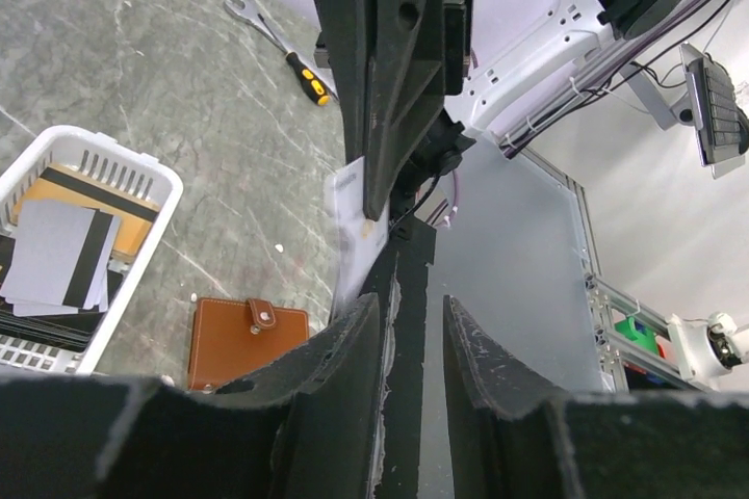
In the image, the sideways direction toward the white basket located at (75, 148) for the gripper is left.
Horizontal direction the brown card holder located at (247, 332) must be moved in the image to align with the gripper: right.
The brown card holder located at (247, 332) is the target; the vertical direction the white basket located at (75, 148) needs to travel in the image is down.
